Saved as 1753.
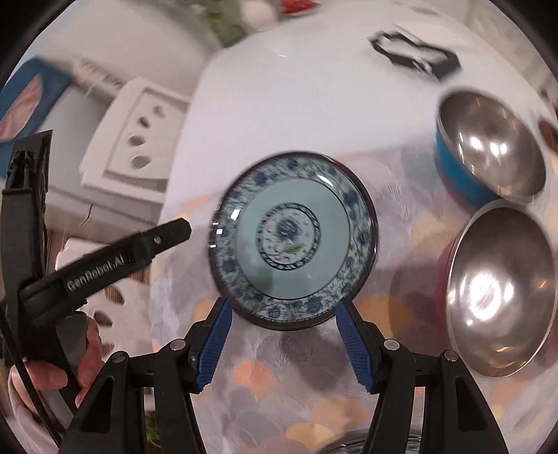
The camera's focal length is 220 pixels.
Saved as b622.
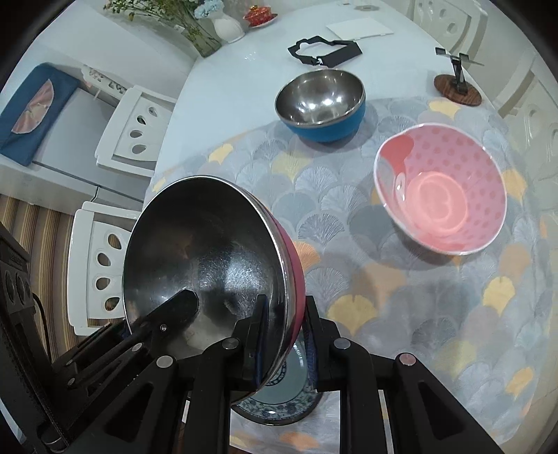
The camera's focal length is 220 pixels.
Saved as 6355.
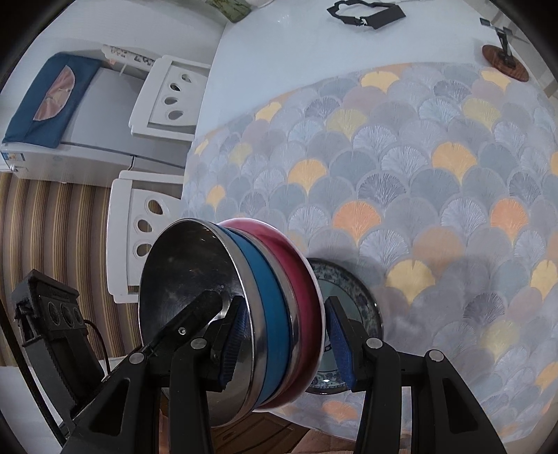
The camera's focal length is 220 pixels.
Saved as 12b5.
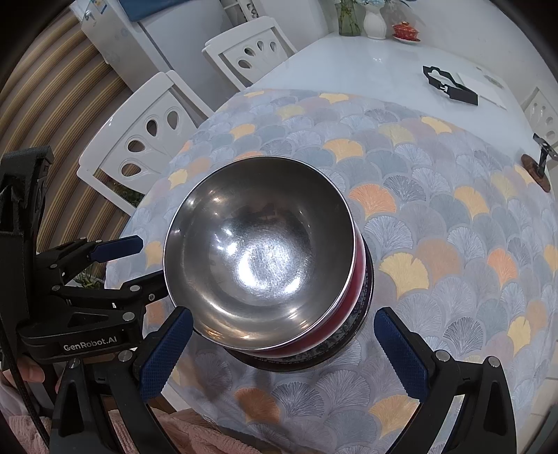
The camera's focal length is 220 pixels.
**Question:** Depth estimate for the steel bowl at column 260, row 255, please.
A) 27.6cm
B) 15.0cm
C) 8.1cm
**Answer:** B) 15.0cm

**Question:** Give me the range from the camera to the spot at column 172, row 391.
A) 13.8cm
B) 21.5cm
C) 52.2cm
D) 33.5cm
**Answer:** B) 21.5cm

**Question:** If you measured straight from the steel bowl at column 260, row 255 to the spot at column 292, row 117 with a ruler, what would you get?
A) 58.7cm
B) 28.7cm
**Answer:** B) 28.7cm

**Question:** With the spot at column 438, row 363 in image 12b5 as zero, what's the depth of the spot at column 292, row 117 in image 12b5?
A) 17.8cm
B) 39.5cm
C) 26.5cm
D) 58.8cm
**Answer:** C) 26.5cm

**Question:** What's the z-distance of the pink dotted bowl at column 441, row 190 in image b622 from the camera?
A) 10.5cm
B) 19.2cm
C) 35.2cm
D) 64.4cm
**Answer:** B) 19.2cm

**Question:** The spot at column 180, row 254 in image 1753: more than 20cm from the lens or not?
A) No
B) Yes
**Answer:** B) Yes

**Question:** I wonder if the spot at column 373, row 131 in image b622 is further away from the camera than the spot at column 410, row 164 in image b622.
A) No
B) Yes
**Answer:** B) Yes

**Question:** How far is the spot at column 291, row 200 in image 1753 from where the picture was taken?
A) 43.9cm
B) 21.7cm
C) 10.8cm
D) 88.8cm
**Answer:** B) 21.7cm

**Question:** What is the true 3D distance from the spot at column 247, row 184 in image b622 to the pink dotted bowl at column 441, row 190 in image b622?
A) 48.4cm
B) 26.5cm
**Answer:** B) 26.5cm

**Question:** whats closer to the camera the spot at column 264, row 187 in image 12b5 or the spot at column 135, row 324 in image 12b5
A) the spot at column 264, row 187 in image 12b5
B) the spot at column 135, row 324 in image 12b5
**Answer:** B) the spot at column 135, row 324 in image 12b5

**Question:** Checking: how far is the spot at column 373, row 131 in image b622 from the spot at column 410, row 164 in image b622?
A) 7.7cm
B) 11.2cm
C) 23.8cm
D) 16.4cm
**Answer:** A) 7.7cm

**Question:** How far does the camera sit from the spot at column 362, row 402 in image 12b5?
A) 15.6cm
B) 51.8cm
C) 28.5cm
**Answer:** A) 15.6cm

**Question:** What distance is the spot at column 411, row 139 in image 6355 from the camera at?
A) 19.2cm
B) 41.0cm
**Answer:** A) 19.2cm

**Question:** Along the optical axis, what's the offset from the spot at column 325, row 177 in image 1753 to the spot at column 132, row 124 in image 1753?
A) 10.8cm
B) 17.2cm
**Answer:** B) 17.2cm

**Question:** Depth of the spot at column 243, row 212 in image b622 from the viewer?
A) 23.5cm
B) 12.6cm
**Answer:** B) 12.6cm

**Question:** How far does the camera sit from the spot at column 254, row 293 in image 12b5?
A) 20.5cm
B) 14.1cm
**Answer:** B) 14.1cm

